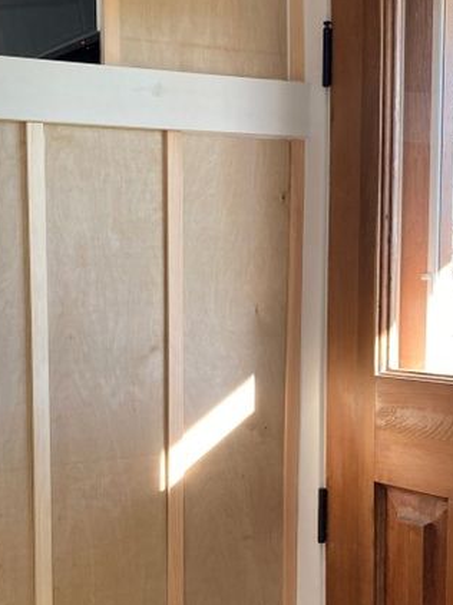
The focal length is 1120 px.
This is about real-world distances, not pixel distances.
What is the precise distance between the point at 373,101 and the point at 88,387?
63 centimetres

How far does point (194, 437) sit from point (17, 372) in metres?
0.34

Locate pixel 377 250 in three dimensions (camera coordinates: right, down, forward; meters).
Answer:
(0.24, -0.08, 1.82)

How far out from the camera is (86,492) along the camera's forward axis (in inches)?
68.2

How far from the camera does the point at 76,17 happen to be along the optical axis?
1.88 metres

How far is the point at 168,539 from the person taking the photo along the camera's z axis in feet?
5.95

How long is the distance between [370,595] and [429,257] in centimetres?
56

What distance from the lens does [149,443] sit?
180cm

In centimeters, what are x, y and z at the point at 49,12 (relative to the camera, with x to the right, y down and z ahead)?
(-30, -49, 197)

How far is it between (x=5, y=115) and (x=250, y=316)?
0.54 meters

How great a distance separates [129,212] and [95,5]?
34 centimetres

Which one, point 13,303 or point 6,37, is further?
point 6,37

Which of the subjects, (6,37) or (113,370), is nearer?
(113,370)

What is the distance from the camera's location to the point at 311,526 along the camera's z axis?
1.94 metres

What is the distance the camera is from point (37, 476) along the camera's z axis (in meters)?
1.68

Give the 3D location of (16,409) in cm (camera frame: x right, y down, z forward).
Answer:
(-31, 16, 166)

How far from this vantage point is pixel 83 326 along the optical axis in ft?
5.68

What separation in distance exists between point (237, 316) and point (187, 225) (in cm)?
18

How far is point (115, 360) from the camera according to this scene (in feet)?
5.78

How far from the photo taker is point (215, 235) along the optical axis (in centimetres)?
187
